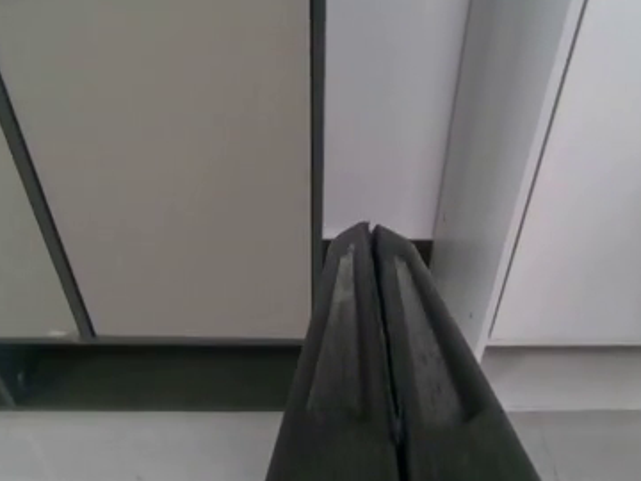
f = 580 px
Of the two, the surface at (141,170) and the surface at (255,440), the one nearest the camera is the surface at (141,170).
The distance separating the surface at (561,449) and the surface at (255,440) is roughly 368 millimeters.
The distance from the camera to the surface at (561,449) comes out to 680 millimeters.
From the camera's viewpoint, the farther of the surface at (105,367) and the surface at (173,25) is the surface at (105,367).
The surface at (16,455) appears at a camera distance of 673 millimeters.
